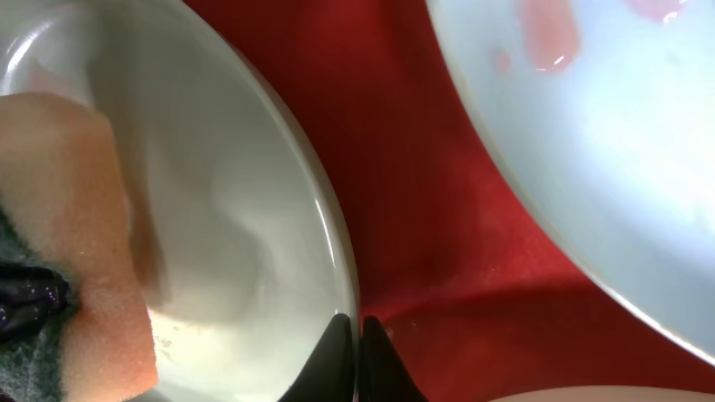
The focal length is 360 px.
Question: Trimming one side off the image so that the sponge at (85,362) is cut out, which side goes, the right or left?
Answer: left

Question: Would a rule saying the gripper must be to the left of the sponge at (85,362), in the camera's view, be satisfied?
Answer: no

